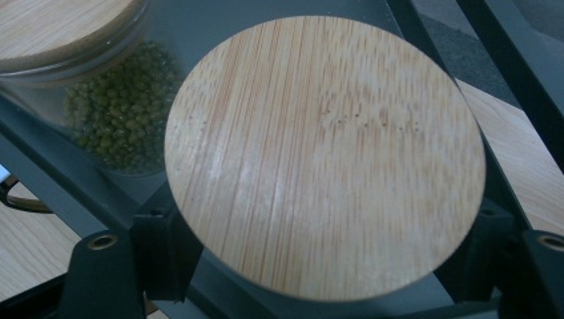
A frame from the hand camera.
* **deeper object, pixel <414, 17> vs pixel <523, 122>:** pixel <523, 122>
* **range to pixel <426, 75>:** 0.069 m
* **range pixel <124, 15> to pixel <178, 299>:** 0.089 m
